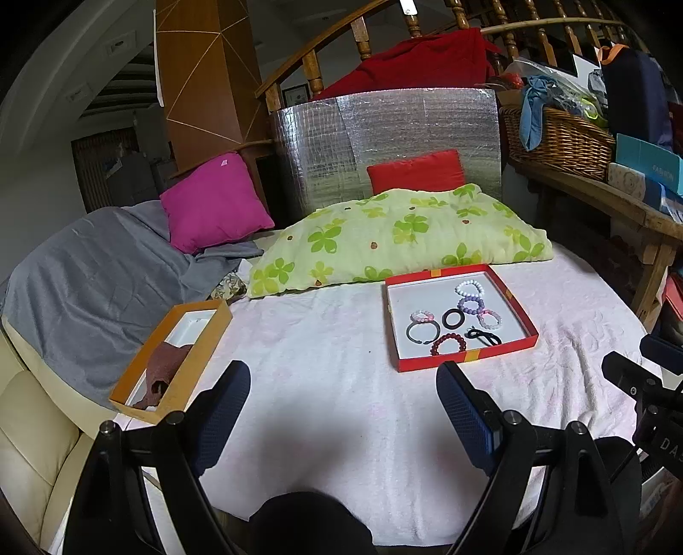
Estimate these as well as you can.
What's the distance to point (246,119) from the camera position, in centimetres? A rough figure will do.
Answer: 89cm.
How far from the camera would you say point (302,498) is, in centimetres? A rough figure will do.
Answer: 24cm.
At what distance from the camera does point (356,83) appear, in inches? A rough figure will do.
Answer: 34in.
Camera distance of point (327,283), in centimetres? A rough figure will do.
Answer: 69cm.
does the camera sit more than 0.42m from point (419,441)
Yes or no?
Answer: No.
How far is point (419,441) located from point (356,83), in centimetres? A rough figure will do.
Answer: 125cm.
